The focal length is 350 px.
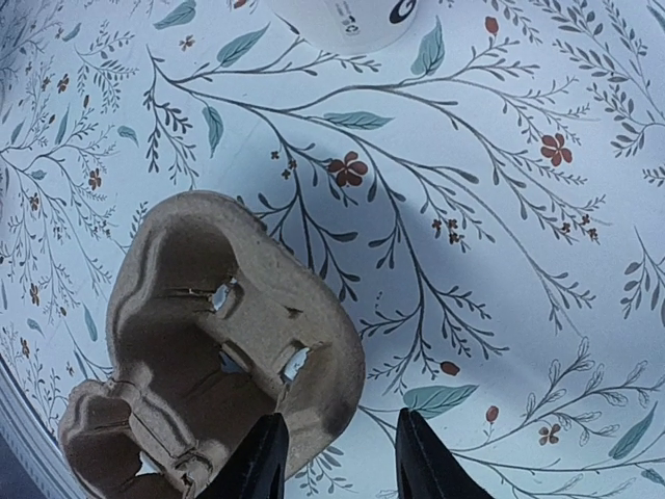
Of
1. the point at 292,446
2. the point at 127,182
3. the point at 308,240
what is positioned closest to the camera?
the point at 292,446

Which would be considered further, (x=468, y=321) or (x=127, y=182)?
(x=127, y=182)

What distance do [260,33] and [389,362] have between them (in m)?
0.170

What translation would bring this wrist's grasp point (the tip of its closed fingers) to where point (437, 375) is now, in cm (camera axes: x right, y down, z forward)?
(4.3, 0.2, 4.6)

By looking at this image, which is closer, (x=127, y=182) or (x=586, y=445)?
(x=586, y=445)

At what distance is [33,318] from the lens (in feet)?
0.704

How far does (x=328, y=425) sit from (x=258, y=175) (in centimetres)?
11.0

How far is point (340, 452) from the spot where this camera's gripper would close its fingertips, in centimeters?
7.5

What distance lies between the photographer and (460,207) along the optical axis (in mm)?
136

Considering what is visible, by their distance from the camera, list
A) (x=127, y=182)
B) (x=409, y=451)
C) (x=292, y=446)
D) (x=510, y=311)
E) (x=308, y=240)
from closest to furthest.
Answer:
(x=409, y=451) < (x=292, y=446) < (x=510, y=311) < (x=308, y=240) < (x=127, y=182)

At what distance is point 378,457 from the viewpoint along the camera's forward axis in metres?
0.147

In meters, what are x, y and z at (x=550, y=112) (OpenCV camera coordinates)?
(0.092, -0.057, 0.124)

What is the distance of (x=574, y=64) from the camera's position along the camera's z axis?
119 mm

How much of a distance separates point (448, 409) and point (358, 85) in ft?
0.483

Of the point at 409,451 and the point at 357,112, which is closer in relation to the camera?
the point at 409,451

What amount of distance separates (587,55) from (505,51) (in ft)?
0.138

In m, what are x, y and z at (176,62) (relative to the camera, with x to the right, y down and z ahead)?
(-0.090, -0.105, 0.170)

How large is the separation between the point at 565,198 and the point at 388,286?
8.5 cm

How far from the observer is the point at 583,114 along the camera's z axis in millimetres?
120

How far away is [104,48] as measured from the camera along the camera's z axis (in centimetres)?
18.7

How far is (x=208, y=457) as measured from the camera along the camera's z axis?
0.436 feet

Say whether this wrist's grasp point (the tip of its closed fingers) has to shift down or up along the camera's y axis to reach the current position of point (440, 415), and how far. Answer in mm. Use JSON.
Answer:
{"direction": "down", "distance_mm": 22}

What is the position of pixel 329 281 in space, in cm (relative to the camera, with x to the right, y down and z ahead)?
(-0.2, 1.5, 15.0)

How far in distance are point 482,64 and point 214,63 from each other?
0.133 meters

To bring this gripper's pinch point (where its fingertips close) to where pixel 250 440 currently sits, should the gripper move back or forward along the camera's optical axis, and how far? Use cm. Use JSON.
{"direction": "back", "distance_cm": 1.7}

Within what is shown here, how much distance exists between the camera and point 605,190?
0.390 ft

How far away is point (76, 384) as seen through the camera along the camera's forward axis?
0.660 ft
